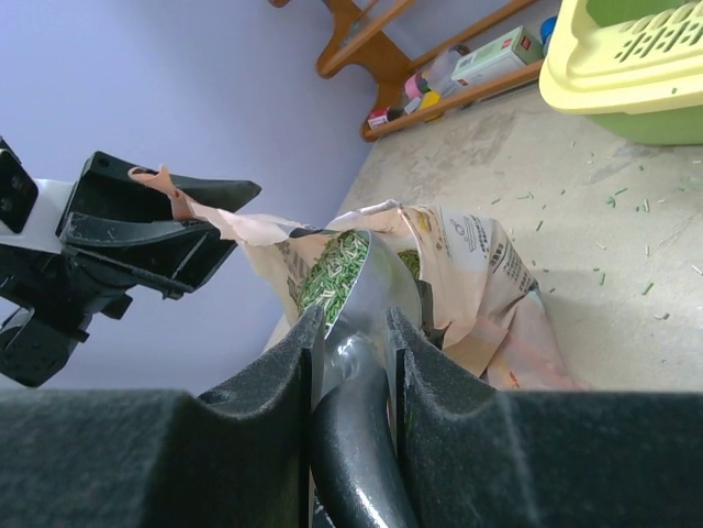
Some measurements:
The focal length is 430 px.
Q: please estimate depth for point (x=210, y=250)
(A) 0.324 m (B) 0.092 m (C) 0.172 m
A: (A)
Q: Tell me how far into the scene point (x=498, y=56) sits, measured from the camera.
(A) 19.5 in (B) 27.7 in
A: (A)
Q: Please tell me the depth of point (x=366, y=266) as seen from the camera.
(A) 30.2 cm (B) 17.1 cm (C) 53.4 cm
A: (B)
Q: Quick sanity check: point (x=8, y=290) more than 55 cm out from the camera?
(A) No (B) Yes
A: (A)
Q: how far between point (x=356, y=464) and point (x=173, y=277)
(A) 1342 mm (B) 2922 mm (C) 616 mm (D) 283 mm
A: (D)
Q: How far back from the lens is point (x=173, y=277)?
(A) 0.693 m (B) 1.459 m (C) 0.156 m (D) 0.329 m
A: (D)
